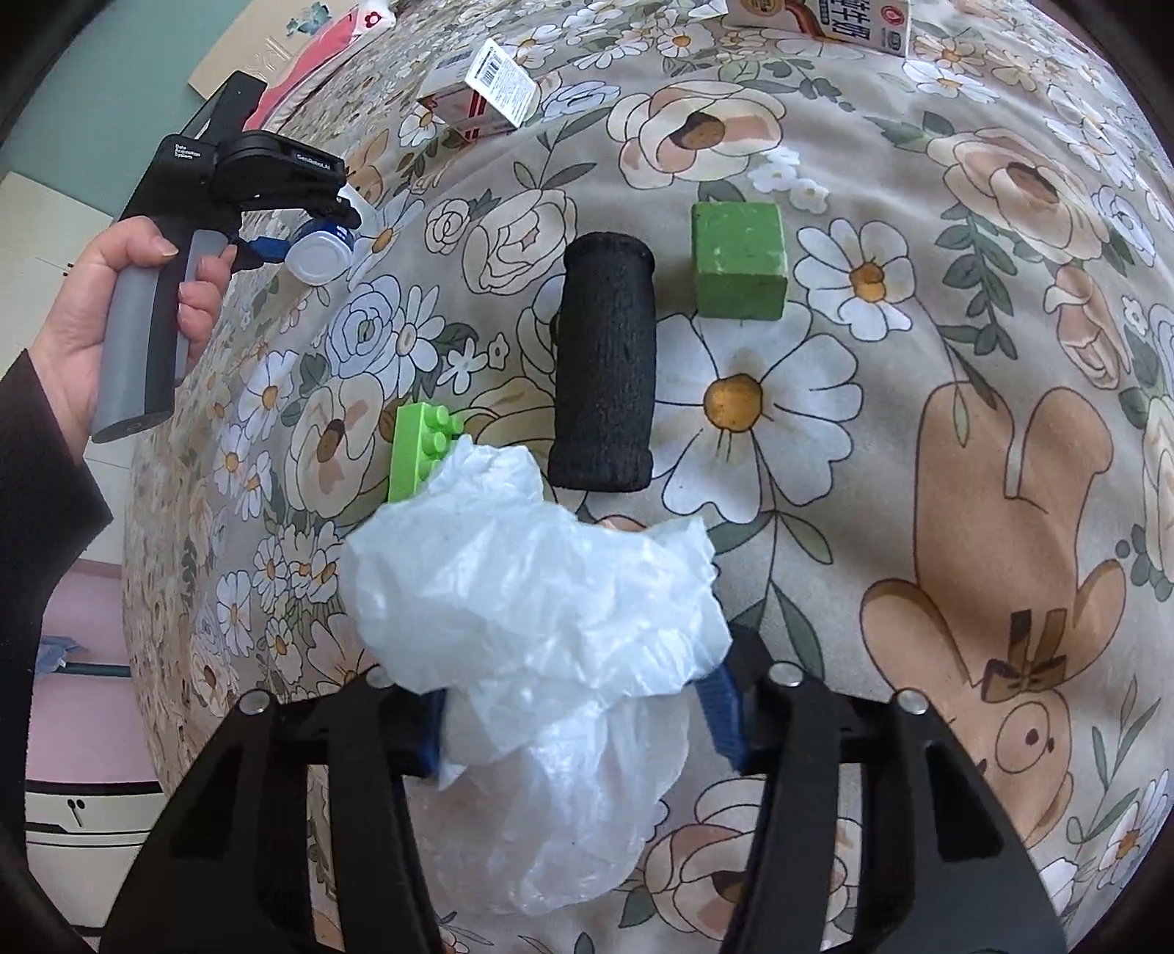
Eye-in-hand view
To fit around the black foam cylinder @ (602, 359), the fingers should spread 32 millimeters.
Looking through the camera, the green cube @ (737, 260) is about 117 millimeters away.
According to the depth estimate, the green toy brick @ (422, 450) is 165 millimeters from the camera.
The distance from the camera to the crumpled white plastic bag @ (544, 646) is 76 millimeters.
